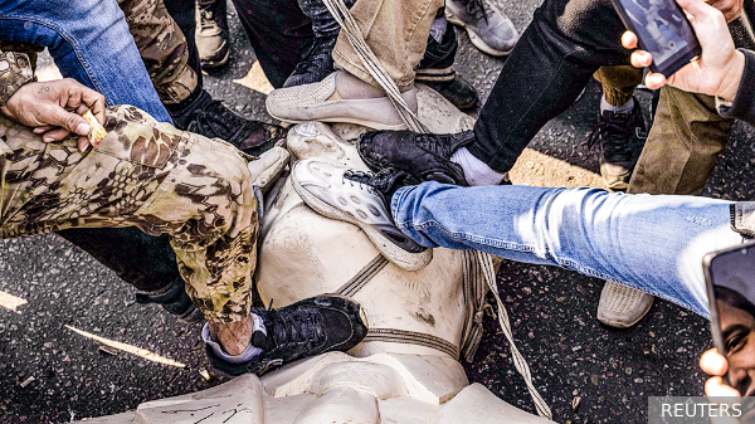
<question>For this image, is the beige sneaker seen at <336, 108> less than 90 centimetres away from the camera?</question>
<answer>No</answer>
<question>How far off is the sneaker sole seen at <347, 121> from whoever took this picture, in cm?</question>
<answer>Approx. 156.7 centimetres</answer>
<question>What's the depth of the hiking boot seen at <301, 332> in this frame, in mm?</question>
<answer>Approx. 1364 millimetres</answer>
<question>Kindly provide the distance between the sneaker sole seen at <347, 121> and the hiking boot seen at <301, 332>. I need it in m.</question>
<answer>Approx. 0.451 metres</answer>
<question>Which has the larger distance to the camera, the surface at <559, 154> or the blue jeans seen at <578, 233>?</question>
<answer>The surface at <559, 154></answer>
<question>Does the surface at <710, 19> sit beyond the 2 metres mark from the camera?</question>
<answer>No</answer>
